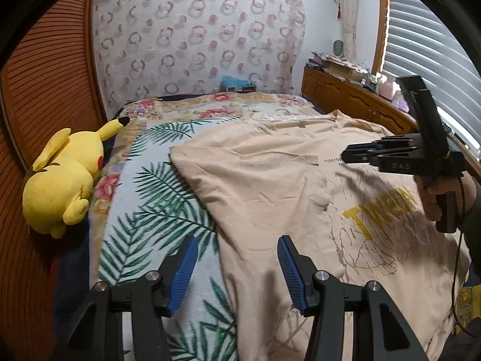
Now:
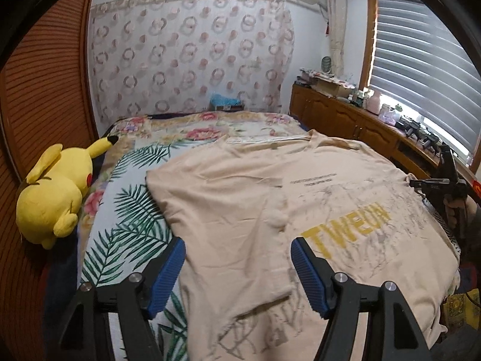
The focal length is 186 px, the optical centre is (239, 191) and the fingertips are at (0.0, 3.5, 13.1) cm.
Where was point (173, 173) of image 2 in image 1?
[201, 149]
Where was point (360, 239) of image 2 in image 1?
[394, 221]
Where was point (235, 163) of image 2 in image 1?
[266, 139]
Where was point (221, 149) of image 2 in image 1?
[249, 125]
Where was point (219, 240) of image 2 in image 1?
[263, 220]
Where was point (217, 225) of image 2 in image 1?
[258, 203]
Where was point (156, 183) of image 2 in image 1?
[184, 159]
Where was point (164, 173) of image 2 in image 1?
[191, 148]
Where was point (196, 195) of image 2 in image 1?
[233, 171]
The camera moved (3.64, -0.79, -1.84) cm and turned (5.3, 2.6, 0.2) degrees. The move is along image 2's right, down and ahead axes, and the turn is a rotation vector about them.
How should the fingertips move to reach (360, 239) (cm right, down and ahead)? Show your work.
In image 1: (394, 221)
Lens distortion: too large to triangulate
Depth by eye ≈ 20.0 cm
Right of the camera ≈ 16.0 cm
Down from the camera ≈ 6.3 cm
Offset = (right, down, depth) − fingertips = (16.0, 6.3, 20.0) − (0.0, 3.5, 13.1) = (16.0, 2.8, 6.9) cm
Between the fingers? no
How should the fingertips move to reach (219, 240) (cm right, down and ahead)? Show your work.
In image 1: (263, 220)
Lens distortion: small
With the camera's turn undone = (263, 220) rotated by (-5.3, -2.6, -0.2) degrees = (255, 238)
Parallax in x = 255 − 219 = 36 px
Pixels from centre = 255 − 239 = 16 px
Depth = (focal length × move right − pixels from centre × move ahead) / parallax = (186 × 3.64 − 16 × (-1.84)) / 36 = (677.04 − (-29.44)) / 36 = 706.48 / 36 = 19.6 cm
Right of the camera = (x − centre x) × depth / focal length = (219 − 239) × 19.6 / 186 = -2.1 cm
Down from the camera = (y − centre y) × depth / focal length = (240 − 191) × 19.6 / 186 = 5.2 cm
Offset = (right, down, depth) − fingertips = (-2.1, 5.2, 19.6) − (0.0, 3.5, 13.1) = (-2.1, 1.7, 6.5) cm
Between the fingers? no
